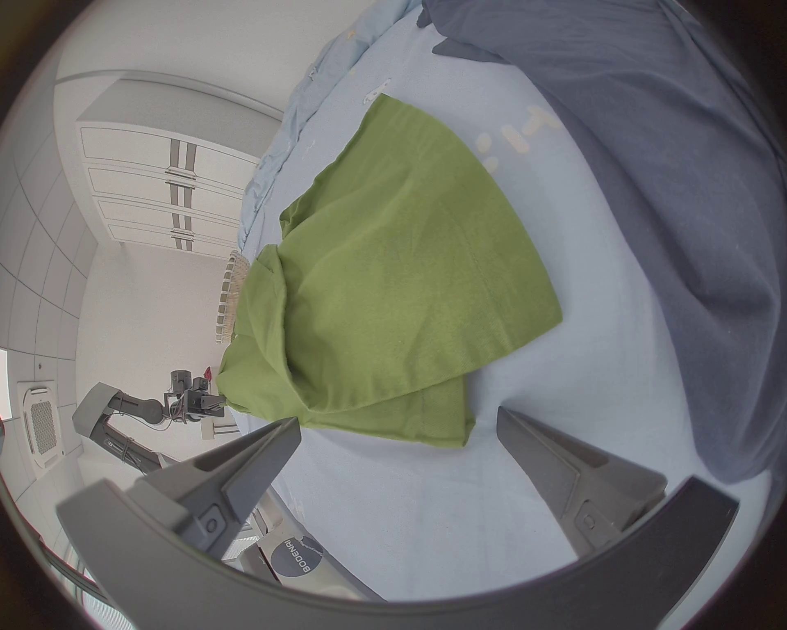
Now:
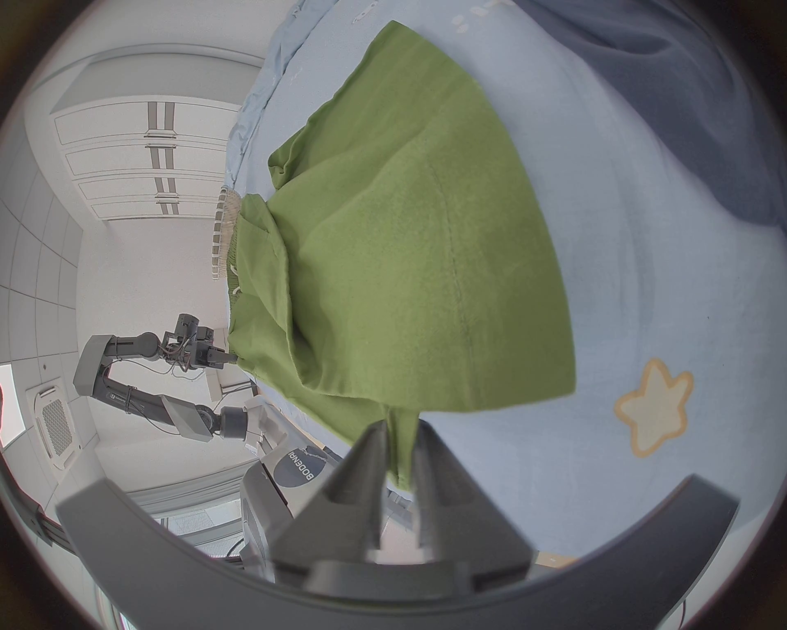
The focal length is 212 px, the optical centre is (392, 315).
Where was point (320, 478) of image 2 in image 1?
[317, 573]
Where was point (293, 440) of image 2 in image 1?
[289, 527]
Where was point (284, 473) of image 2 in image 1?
[281, 562]
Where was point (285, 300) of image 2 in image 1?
moved
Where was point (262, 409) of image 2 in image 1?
hidden
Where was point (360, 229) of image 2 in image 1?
[362, 424]
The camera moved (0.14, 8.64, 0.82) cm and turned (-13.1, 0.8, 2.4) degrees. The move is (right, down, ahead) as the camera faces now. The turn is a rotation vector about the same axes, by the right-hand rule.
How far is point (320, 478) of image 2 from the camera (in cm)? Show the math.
Match in image 1: (317, 573)
Lens distortion: too large to triangulate
Depth by eye ~ 20.7 cm
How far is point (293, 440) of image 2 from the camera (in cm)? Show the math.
Match in image 1: (289, 527)
Lens distortion: too large to triangulate
Depth by eye ~ 28.8 cm
